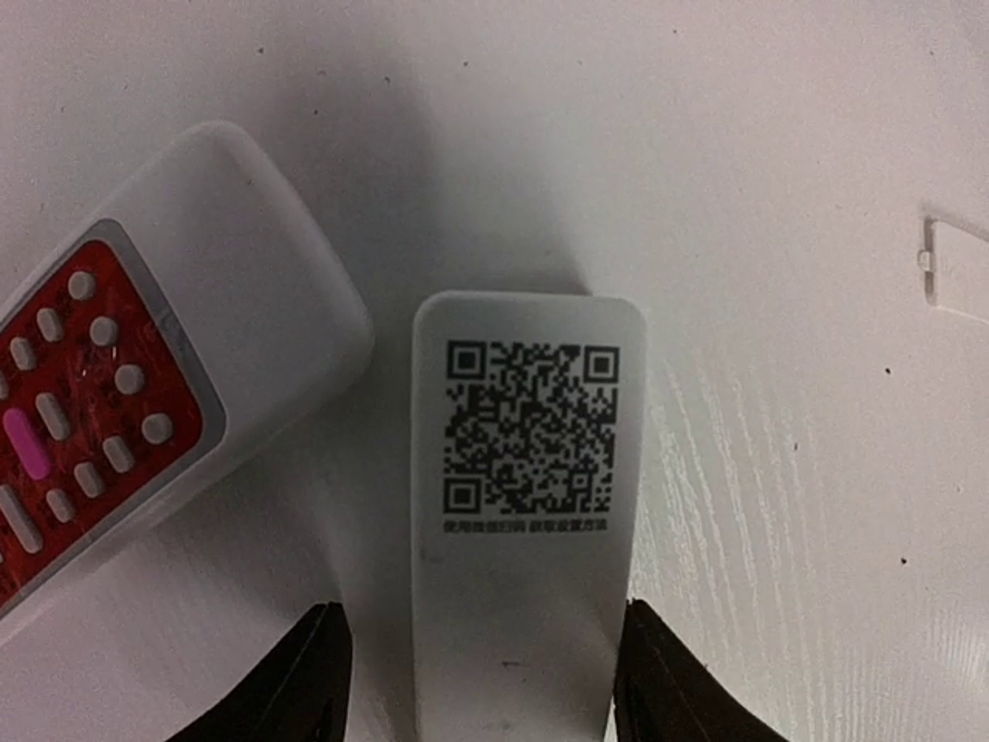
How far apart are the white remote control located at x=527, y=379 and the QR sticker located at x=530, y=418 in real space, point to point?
0.006 meters
